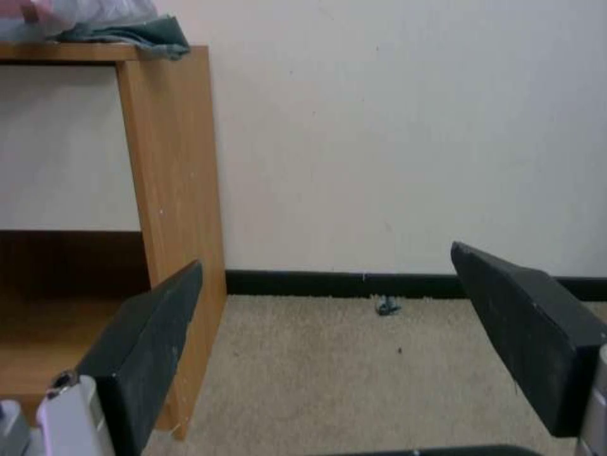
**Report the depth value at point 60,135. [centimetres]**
34.9 centimetres.

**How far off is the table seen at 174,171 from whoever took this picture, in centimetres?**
46.0 centimetres.

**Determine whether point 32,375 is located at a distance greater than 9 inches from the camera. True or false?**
True.

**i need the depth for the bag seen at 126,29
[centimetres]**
34.0 centimetres.

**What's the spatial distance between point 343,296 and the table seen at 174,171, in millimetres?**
482 millimetres.

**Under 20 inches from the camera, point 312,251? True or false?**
False.

